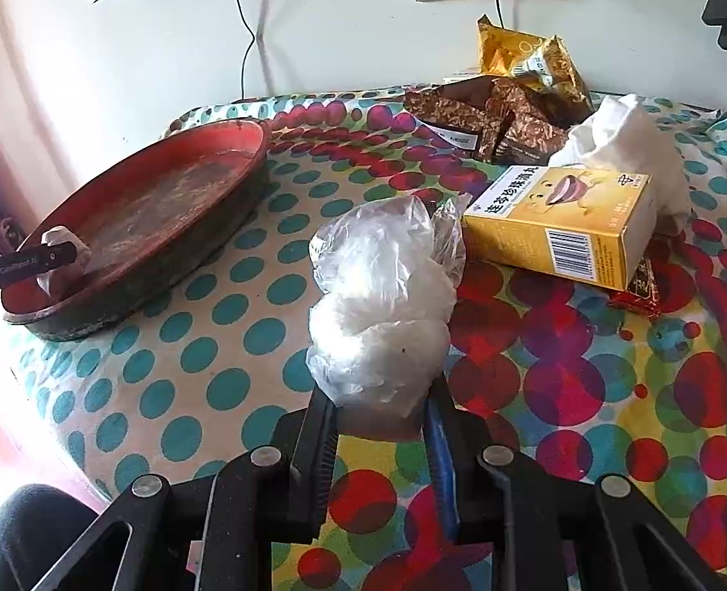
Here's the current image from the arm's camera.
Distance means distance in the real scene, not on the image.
Going straight from the spot at (695, 293) to the spot at (343, 272) covers 16.6 cm.
With the spot at (462, 457) set to zero depth, the spot at (89, 441) sits at 9.5 cm.
The distance separating the spot at (619, 123) and the spot at (89, 441) is roughly 32.1 cm.
The depth of the spot at (343, 272) is 12.3 cm.
